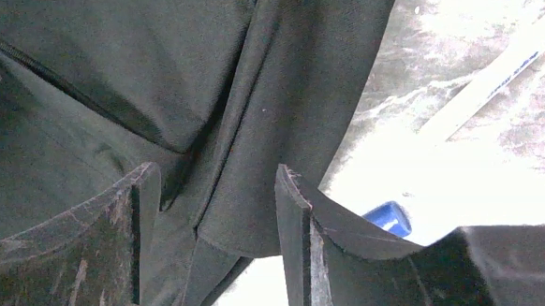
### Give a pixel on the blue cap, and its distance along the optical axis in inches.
(389, 218), 8.7 inches

